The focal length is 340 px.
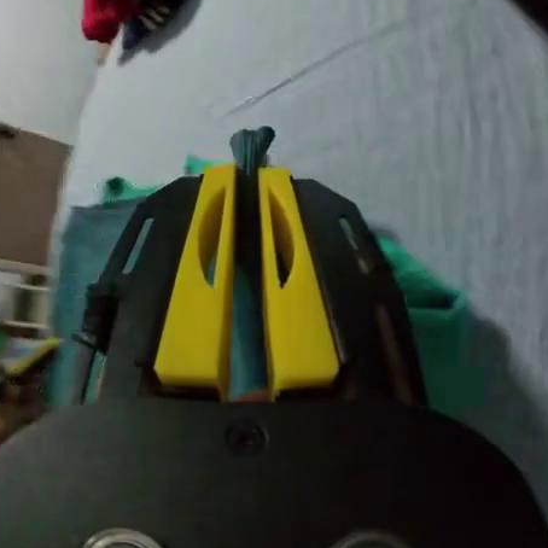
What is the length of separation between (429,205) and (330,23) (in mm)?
176

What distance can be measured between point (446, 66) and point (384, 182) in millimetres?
82

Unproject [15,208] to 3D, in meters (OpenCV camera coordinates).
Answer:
(-1.617, -0.318, 1.715)

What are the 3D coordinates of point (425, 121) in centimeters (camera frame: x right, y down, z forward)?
(9.2, -8.5, 17.5)

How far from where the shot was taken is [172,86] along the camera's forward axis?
1.325 ft

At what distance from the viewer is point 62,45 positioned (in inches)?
77.67

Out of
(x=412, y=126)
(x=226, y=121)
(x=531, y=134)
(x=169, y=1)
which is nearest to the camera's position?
(x=531, y=134)

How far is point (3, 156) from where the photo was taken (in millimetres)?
1518

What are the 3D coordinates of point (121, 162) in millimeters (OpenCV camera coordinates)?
(-251, -173, 494)

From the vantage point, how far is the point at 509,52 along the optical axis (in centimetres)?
13.5

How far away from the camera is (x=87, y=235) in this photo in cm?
49.1

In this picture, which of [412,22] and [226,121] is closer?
[412,22]

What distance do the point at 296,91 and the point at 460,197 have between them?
15.9 cm

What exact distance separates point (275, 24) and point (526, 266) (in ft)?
0.973

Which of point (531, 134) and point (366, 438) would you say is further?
point (531, 134)

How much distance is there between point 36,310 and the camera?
1764 millimetres

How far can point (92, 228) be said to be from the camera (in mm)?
481

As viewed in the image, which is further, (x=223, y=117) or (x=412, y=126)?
(x=223, y=117)

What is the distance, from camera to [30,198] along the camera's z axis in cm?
174.9

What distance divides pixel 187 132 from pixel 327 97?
0.646ft

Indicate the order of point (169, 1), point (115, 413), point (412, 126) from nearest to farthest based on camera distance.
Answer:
point (115, 413) → point (412, 126) → point (169, 1)

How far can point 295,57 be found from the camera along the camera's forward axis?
0.247 meters
